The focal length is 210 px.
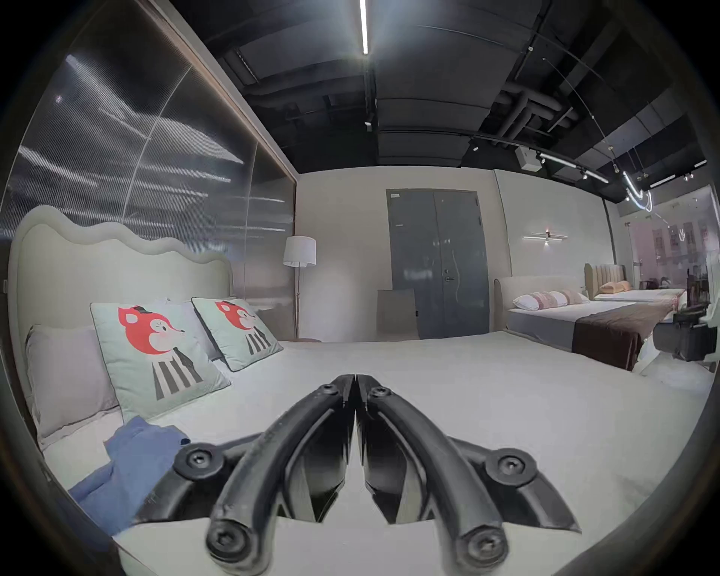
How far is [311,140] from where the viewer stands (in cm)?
304.0

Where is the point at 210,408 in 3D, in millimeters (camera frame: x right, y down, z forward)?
(-424, 339, 439)

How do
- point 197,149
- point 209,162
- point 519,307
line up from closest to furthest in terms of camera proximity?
1. point 197,149
2. point 209,162
3. point 519,307

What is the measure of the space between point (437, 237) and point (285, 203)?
86.24 inches

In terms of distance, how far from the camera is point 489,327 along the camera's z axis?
2776mm

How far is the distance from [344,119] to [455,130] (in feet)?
6.210

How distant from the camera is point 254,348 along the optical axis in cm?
90.8

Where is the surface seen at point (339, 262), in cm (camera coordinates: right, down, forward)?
(-28.7, -35.1, 290.1)

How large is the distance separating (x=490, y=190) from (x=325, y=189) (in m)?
2.639

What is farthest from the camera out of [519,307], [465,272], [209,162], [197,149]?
[465,272]

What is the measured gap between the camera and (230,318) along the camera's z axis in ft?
2.936

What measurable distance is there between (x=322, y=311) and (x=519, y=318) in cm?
259.6

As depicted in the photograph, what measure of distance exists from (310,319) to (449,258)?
211.9cm

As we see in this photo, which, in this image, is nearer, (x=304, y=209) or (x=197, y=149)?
(x=197, y=149)

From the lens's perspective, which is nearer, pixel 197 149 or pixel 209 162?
pixel 197 149

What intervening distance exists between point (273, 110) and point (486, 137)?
316.3cm

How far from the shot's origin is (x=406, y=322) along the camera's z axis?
1.945 m

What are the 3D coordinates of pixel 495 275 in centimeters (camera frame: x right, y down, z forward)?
(200.8, -18.5, 277.7)

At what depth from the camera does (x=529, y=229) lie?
106.76 inches

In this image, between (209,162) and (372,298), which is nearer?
(209,162)

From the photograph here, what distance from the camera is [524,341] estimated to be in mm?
943

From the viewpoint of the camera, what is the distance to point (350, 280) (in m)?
2.880

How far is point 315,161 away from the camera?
301.8 cm
